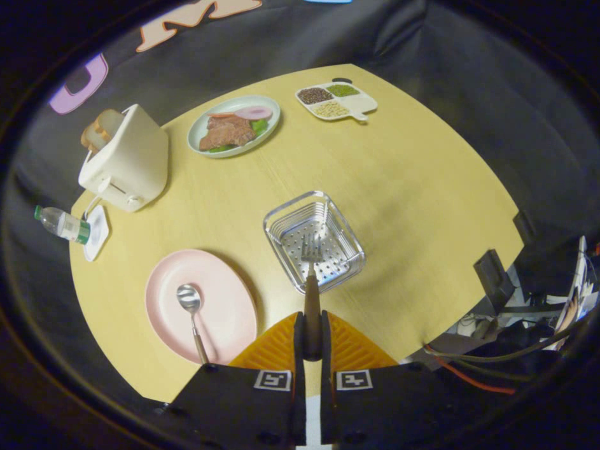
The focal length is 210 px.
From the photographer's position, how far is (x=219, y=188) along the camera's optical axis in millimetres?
348

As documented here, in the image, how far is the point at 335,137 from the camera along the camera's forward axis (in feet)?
1.238

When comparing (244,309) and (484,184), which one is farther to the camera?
(484,184)

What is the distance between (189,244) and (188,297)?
0.335 feet

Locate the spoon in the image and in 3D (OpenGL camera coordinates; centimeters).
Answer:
(191, 308), at (-17.1, -14.3, -26.5)

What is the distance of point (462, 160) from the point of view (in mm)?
348

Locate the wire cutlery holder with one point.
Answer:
[286, 216]

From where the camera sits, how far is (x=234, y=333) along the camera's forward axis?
260mm

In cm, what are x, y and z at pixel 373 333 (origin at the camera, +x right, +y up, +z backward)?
(10.5, -18.2, -25.3)

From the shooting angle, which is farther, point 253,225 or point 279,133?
point 279,133

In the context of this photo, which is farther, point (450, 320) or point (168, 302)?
point (168, 302)

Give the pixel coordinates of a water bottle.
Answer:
(62, 224)

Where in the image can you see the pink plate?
(223,302)

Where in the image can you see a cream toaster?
(127, 158)

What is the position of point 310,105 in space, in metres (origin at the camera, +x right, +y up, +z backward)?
(0.018, 0.307, -0.393)

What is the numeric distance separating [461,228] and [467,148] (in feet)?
0.899

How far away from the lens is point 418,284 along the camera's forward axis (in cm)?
27.0

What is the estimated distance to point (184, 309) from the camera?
0.264 meters

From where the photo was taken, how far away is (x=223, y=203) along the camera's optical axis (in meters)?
0.338

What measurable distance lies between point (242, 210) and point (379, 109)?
41.9 centimetres

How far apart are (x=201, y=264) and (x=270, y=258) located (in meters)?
0.110

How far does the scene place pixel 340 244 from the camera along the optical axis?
0.288m

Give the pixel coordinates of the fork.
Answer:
(311, 276)
